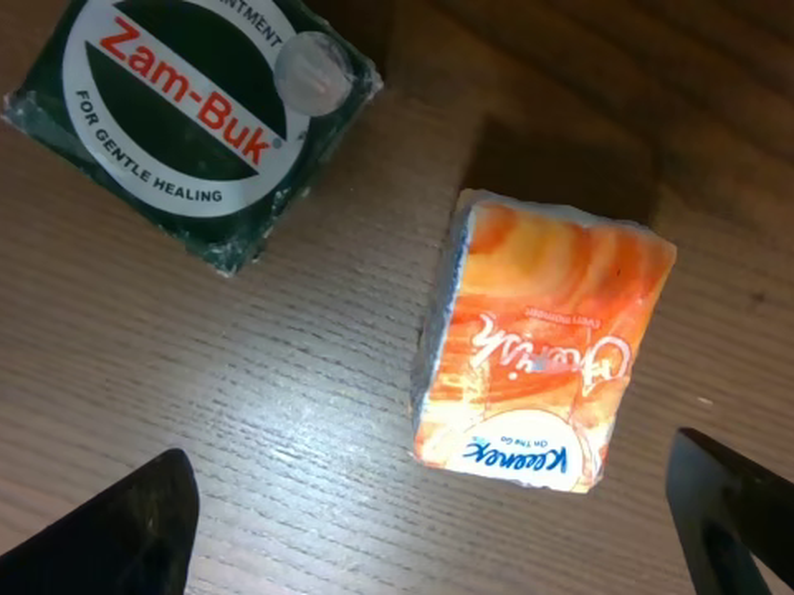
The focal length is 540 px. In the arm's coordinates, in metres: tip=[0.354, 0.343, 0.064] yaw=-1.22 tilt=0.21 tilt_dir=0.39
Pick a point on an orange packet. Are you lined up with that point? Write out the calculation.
Orange packet: at (553, 273)
Going straight down, the gripper lands at: (420, 393)
Gap right in the picture ~ 0.031 m
Gap up in the picture ~ 0.032 m
Picture right, in the arm's axes = (cos(yaw), sin(yaw)) = (cos(-1.22), sin(-1.22)) = (0.344, -0.939)
Picture up, in the arm's axes = (-sin(yaw), cos(yaw)) = (0.939, 0.344)
Move = gap right * picture right + gap up * picture up = 0.031 * (0.344, -0.939) + 0.032 * (0.939, 0.344) = (0.041, -0.018) m
Target = tip + move = (0.354, 0.343) + (0.041, -0.018) = (0.395, 0.325) m
Length of the move = sqrt(0.041**2 + (-0.018)**2) = 0.045 m
Lined up (within 0.02 m)? 0.045 >= 0.02, so no
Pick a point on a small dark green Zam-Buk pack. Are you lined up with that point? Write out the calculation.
Small dark green Zam-Buk pack: at (194, 96)
Going straight down, the gripper lands at: (420, 393)
Gap right in the picture ~ -0.052 m
Gap up in the picture ~ 0.072 m
Picture right, in the arm's axes = (cos(yaw), sin(yaw)) = (cos(-1.22), sin(-1.22)) = (0.344, -0.939)
Picture up, in the arm's axes = (-sin(yaw), cos(yaw)) = (0.939, 0.344)
Move = gap right * picture right + gap up * picture up = -0.052 * (0.344, -0.939) + 0.072 * (0.939, 0.344) = (0.050, 0.074) m
Target = tip + move = (0.354, 0.343) + (0.050, 0.074) = (0.404, 0.417) m
Length of the move = sqrt(0.050**2 + 0.074**2) = 0.089 m
Lined up (within 0.02 m)? 0.089 >= 0.02, so no
